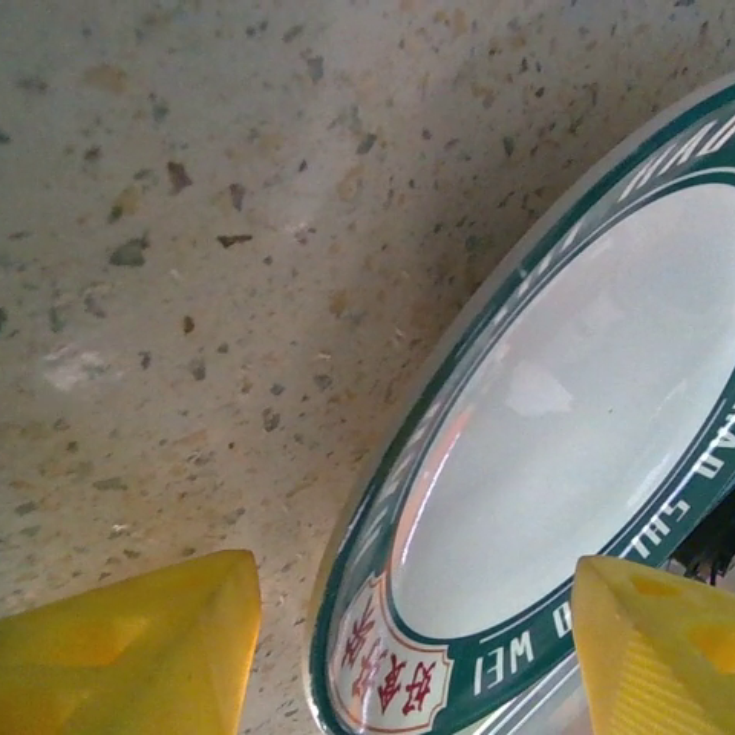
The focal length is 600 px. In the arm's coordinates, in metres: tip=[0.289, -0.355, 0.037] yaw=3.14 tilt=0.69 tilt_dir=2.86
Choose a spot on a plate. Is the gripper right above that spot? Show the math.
Plate: at (591, 405)
Where the gripper would land: (332, 492)
Offset right in the image ≈ 0.071 m
Offset up in the image ≈ -0.013 m (as if seen from straight overhead; perspective puts the point's pixel above the landing spot)
Image right, in the arm's axes = (cos(yaw), sin(yaw)) = (cos(3.14), sin(3.14)) = (-1.000, 0.002)
Image up, in the arm's axes = (-sin(yaw), cos(yaw)) = (-0.002, -1.000)
Move = offset right × image right + offset up × image up = 0.071 × (-1.000, 0.002) + (-0.013) × (-0.002, -1.000) = (-0.071, 0.013) m
Goal = tip + move = (0.289, -0.355) + (-0.071, 0.013) = (0.218, -0.342) m
Distance to move = √((-0.071)² + 0.013²) = 0.072 m
Lined up (within 0.02 m)? 0.072 ≥ 0.02, so no
